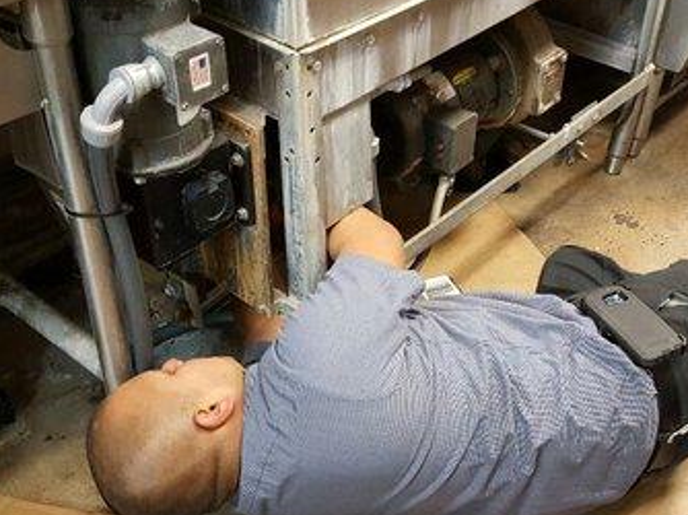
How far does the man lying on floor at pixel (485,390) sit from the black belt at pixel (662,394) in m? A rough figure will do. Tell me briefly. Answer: ~0.3 meters
